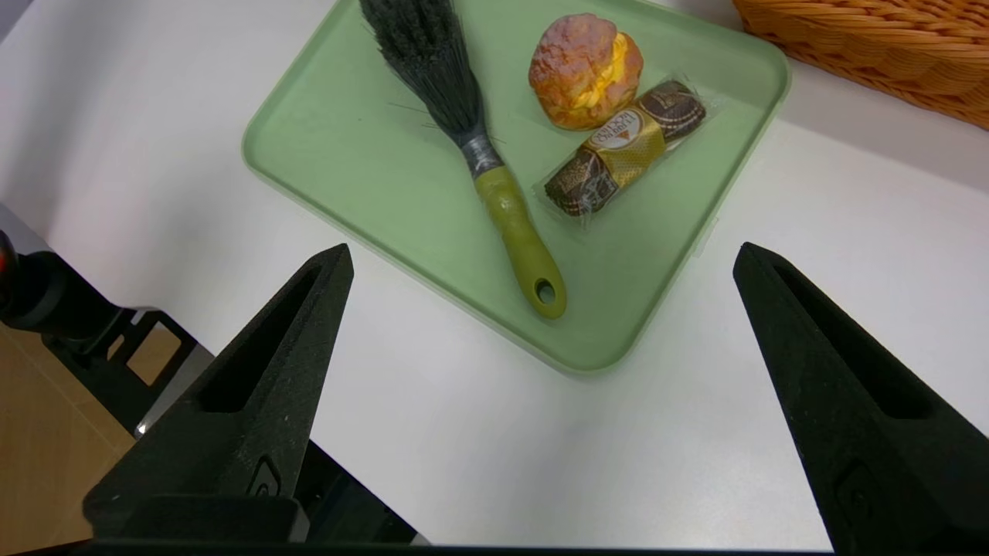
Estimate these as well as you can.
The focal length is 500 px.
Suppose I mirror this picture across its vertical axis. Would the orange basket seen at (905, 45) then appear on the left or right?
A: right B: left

B

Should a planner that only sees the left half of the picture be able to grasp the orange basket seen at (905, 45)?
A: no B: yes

A

